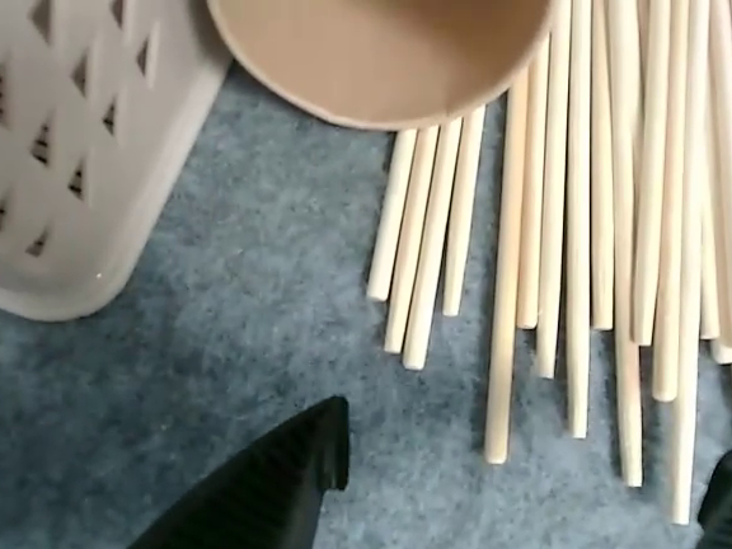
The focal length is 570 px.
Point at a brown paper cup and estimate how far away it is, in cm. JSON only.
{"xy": [367, 64], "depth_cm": 16.1}
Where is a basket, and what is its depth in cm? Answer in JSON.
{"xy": [88, 94], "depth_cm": 11.1}
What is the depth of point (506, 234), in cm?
15.3
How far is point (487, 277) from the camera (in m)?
0.155
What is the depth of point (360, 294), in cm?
15.0
